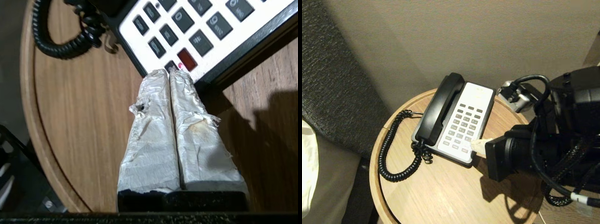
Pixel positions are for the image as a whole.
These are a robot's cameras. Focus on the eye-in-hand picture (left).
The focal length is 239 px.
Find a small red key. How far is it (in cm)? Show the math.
Pixel: (187, 59)
Endpoints: (180, 51), (193, 68)
Apparent span = √((193 - 180)² + (68 - 51)²) = 21 px
Physical span ≈ 1.5 cm
Depth = focal length × physical span / apparent span = 239 × 1.5 / 21 = 17.1 cm
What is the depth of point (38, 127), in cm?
27.9
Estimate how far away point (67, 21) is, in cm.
26.2
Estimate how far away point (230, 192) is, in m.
0.067
